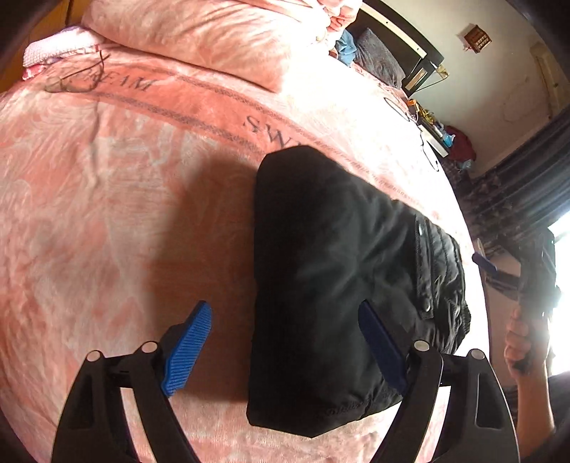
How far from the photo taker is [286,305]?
0.159m

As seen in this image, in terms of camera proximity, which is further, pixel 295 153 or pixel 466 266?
pixel 466 266

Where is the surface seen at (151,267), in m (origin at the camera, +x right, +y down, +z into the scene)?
(-0.131, 0.025, 0.187)

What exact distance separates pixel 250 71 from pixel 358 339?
475mm

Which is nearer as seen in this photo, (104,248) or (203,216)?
(104,248)

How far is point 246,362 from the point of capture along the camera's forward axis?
0.640ft

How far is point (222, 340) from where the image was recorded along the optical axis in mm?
194

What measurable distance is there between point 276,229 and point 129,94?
356 millimetres

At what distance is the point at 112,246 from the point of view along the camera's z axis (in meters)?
0.173

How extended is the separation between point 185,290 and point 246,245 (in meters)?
0.084

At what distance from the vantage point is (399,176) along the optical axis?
0.509 metres

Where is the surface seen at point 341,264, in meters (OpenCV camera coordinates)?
(0.048, 0.019, 0.178)

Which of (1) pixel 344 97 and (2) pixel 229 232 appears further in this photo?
(1) pixel 344 97

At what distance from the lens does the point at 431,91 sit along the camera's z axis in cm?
121.7

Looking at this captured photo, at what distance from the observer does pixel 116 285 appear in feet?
0.536

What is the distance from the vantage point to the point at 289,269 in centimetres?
16.8

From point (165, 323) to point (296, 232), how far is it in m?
0.149

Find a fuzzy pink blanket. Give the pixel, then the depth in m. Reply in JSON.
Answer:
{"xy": [107, 199], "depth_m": 0.184}

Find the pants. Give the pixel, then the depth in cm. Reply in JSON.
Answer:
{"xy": [321, 271], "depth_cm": 17.0}
